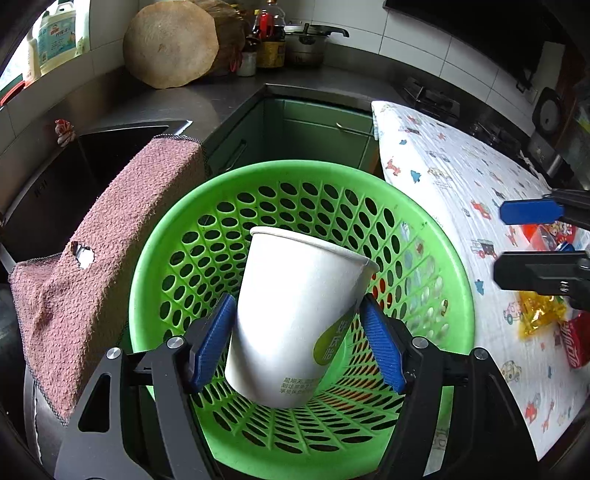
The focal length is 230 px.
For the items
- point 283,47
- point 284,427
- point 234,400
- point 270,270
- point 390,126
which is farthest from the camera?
point 283,47

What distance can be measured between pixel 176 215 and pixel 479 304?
0.285 metres

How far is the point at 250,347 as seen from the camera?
0.299ft

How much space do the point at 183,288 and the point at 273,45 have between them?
746 millimetres

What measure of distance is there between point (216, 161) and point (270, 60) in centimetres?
49.5

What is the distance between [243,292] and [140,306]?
81mm

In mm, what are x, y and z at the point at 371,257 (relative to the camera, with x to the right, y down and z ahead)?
(92, 24, 268)

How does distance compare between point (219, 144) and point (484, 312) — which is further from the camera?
point (219, 144)

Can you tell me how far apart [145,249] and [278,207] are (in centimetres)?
14.8

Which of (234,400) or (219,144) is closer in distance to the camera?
(234,400)

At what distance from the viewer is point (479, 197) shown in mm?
271

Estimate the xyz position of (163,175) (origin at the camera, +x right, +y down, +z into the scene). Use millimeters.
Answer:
(-162, -77, 234)

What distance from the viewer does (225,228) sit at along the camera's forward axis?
22.4 cm

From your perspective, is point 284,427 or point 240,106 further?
point 240,106

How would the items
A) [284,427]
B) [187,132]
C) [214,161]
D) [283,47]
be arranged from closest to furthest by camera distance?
[284,427]
[187,132]
[214,161]
[283,47]

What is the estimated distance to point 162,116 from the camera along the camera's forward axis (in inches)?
13.76

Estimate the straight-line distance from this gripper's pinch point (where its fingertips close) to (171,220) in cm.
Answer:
11.6

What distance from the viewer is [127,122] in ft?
1.104

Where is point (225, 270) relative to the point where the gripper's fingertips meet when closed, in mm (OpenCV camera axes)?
(-85, 3, 129)

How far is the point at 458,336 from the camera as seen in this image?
0.437ft

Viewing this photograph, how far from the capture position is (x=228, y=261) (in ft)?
0.845

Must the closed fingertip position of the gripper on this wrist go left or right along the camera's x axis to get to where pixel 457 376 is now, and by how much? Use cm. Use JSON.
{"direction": "right", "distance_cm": 5.9}

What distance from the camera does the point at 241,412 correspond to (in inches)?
5.64

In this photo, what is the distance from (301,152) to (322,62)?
0.479 m

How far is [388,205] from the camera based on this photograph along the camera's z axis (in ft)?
0.725

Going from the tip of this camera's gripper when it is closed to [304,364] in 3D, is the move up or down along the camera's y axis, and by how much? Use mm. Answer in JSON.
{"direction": "down", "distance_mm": 19}

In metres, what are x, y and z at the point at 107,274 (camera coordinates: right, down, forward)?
(-0.171, 0.032, 0.150)
